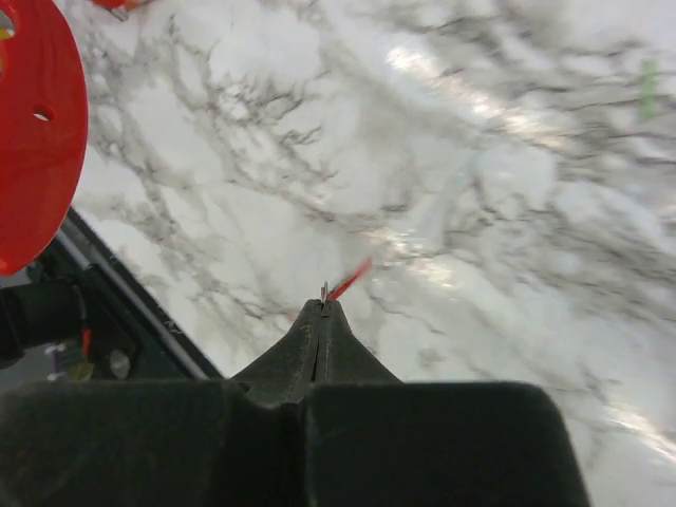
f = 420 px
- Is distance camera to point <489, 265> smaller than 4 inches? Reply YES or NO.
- NO.
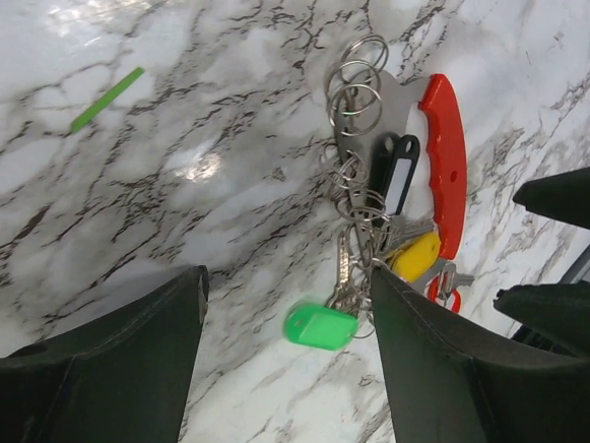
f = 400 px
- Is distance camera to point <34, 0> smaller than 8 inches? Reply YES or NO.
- YES.
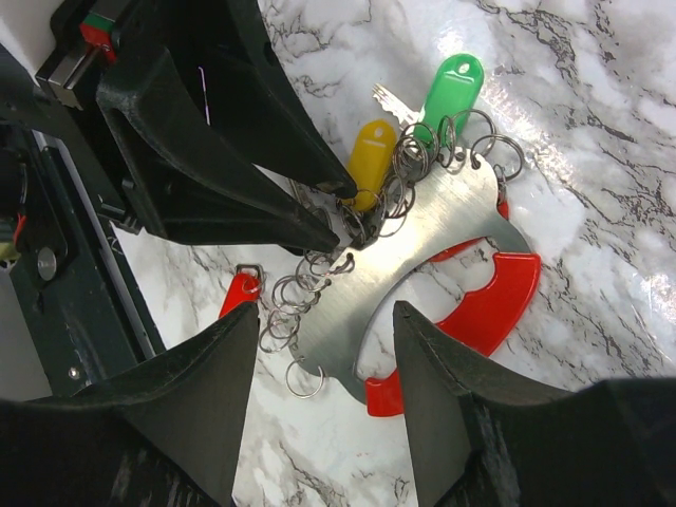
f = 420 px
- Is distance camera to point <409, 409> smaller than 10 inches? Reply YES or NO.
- YES.
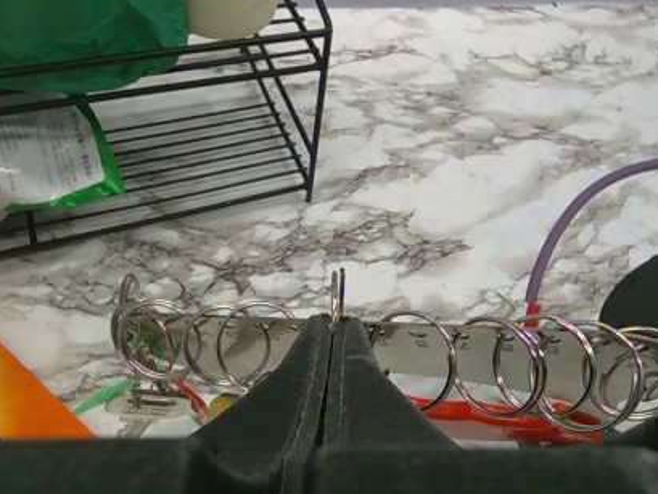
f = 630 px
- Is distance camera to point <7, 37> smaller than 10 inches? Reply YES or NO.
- NO.
